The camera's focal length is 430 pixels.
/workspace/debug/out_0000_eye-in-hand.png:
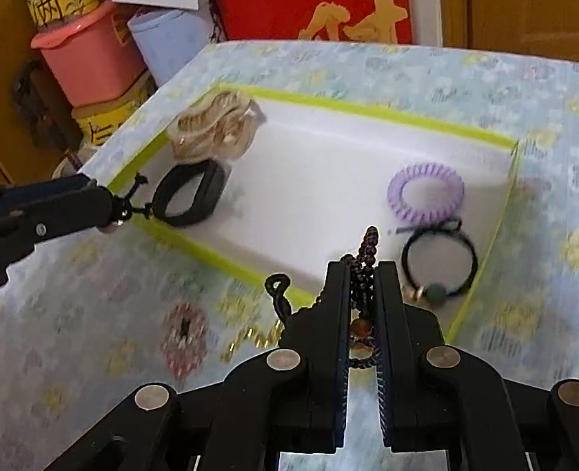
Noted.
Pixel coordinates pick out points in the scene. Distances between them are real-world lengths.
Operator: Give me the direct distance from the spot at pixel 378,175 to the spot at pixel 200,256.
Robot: 13.8cm
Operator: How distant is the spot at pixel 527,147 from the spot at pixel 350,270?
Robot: 23.8cm
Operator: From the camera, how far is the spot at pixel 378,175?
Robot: 29.8cm
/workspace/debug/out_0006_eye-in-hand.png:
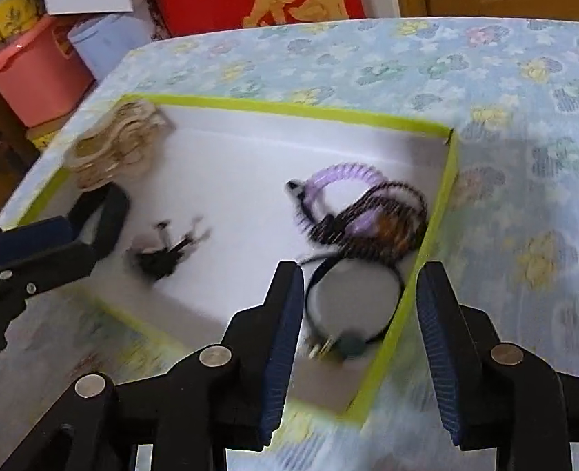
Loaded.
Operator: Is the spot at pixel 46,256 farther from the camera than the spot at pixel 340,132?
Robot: no
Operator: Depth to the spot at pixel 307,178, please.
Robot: 25.2cm
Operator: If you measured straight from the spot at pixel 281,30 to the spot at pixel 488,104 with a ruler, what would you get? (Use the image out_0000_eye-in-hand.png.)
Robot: 62.8cm
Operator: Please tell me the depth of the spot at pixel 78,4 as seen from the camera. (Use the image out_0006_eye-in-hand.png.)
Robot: 64.4cm
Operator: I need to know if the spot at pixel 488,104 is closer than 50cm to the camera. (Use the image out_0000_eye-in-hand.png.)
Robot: yes
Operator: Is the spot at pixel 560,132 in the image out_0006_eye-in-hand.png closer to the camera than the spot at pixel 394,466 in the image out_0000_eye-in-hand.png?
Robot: no
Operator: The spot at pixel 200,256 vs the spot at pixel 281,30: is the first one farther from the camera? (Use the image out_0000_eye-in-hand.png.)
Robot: no
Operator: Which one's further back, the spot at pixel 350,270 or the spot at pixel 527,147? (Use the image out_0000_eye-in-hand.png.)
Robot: the spot at pixel 527,147
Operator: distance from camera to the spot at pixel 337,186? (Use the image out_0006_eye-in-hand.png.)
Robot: 24.1cm
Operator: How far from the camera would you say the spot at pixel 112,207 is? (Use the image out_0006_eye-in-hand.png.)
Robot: 27.3cm
